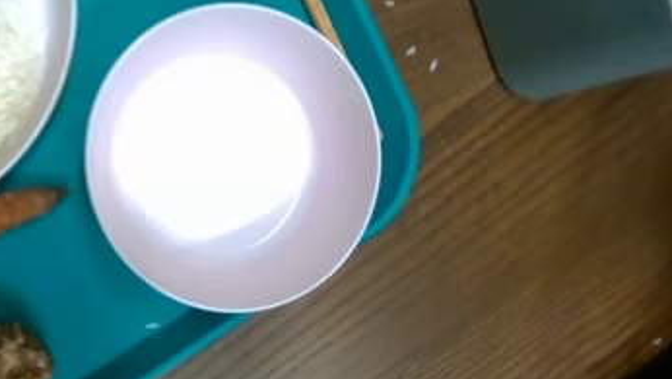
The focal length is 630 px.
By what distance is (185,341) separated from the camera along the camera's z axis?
10.82 inches

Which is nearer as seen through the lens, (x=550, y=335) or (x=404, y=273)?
(x=404, y=273)

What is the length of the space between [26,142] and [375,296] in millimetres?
183

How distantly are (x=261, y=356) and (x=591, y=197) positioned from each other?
212mm

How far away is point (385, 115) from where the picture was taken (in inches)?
12.48

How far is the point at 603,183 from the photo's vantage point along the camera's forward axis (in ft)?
1.256

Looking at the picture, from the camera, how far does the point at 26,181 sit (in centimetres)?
25.8

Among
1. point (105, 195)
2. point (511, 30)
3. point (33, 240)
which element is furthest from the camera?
point (511, 30)

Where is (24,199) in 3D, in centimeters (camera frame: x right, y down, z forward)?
(-12.7, 0.4, 24.6)

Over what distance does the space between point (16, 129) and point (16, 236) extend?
45 mm

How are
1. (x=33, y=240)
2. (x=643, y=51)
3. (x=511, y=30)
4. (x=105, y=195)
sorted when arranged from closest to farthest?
(x=105, y=195) < (x=33, y=240) < (x=643, y=51) < (x=511, y=30)

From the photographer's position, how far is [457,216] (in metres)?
0.346

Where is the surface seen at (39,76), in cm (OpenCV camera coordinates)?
(-12.3, -4.7, 25.7)

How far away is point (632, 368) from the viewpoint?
39.8cm

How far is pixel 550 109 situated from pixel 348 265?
0.476 feet

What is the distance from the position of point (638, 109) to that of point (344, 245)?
8.71 inches

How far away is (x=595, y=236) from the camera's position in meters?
0.383

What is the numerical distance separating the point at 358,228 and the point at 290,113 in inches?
2.64

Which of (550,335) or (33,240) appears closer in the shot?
(33,240)

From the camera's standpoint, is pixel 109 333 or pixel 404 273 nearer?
pixel 109 333

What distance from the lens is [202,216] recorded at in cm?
28.5

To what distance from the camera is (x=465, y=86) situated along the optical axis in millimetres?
345

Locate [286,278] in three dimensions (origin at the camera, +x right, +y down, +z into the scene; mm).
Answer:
(-22, 38, 268)
